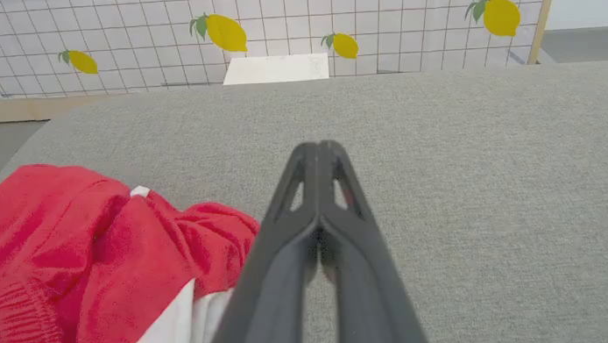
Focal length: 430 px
### What distance is the spot at pixel <446, 38> from the camera at? Reply in plain English.
It's 0.838 meters away.

### I'd like the distance from the camera to the spot at pixel <466, 20>. Reply in plain English.
0.811 meters from the camera.

### How far off is the spot at pixel <248, 207> from whoever took this picture? Reply in plain English.
Close to 0.292 meters.

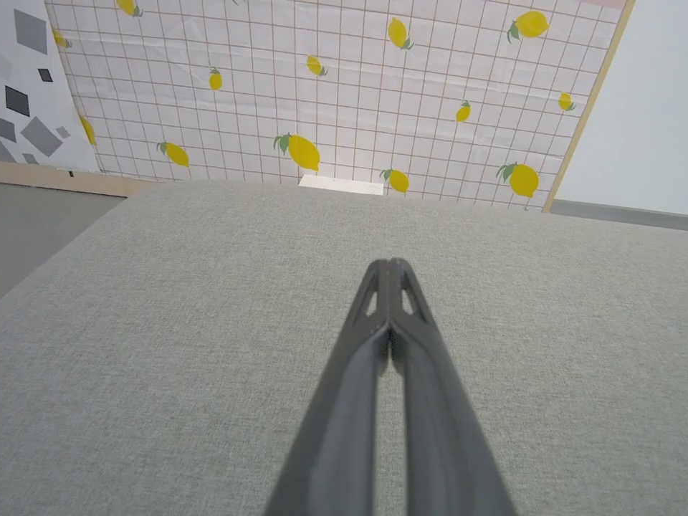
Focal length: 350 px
### What distance is the spot at pixel <565, 350> from the camera at? Reply in plain English.
It's 0.235 meters away.

### I'd like the distance from the camera to the spot at pixel <529, 216>. Reply in plain English.
0.398 meters from the camera.

### How far off is the spot at pixel <199, 72> from whoever took this picture? Reply in plain English.
Close to 0.771 meters.

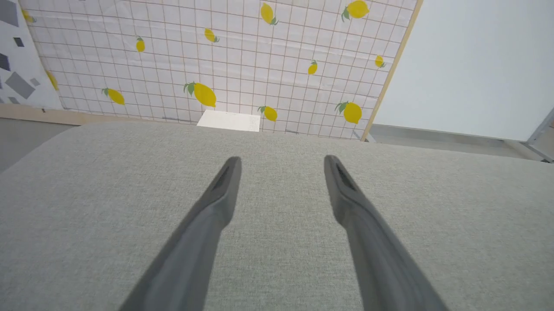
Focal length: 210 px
### What distance is the spot at pixel <229, 27> from the camera at? Reply in plain English.
It's 0.630 meters away.

### I'd like the distance from the camera to the spot at pixel <439, 177>. Reply in plain English.
0.299 meters from the camera.

### How far off is the spot at pixel <84, 105> from whoever took this picture? Reply in plain English.
Close to 0.751 meters.

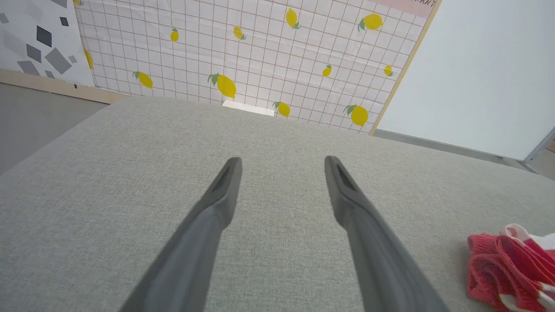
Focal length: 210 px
### What distance is the spot at pixel <428, 113> from the camera at? Reply in plain English.
It's 0.995 meters away.

### I'd like the distance from the camera to the spot at pixel <435, 68>. Reply in plain English.
0.878 meters from the camera.

### How far off is the spot at pixel <256, 253> from whoever took this picture? Reply in plain English.
Close to 0.181 meters.

